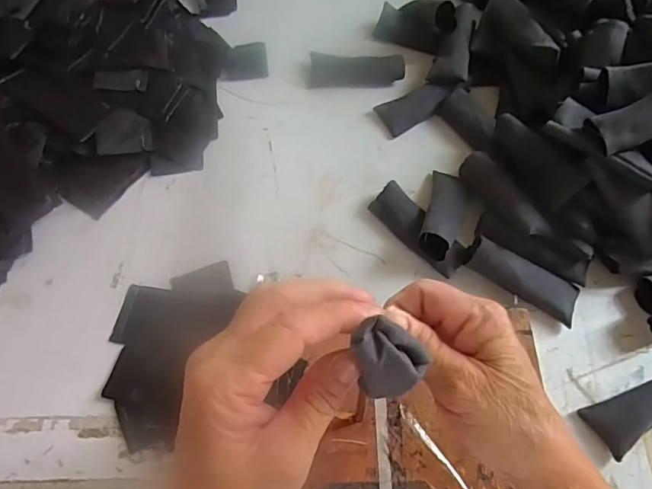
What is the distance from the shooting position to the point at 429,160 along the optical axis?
1.628ft

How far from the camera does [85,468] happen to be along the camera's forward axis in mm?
373

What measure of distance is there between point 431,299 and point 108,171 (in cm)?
38.6

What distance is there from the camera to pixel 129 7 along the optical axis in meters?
0.527

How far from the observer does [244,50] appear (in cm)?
57.6

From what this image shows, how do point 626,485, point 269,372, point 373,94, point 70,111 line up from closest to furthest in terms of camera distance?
point 269,372, point 626,485, point 70,111, point 373,94

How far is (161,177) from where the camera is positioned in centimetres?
49.5

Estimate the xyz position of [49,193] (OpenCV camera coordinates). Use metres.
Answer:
(-0.280, -0.051, 0.471)

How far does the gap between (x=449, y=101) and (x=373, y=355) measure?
0.407 metres

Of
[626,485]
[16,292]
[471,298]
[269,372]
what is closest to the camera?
[269,372]

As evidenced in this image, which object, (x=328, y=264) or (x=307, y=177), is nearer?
(x=328, y=264)

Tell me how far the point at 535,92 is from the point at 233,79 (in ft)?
1.094

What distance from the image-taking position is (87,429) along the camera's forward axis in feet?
1.266

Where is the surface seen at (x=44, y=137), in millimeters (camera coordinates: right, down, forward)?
(-289, -110, 480)

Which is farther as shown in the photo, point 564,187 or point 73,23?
point 73,23

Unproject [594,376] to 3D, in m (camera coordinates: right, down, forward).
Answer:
(0.229, 0.113, 0.401)

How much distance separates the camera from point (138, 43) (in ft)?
1.699

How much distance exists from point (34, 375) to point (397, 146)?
0.411 meters

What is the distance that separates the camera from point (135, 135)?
489 millimetres

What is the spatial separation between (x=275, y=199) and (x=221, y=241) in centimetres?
7.2

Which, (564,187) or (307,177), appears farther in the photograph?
(307,177)

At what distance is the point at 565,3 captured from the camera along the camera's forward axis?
0.491 metres

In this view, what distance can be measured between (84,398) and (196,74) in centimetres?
35.7
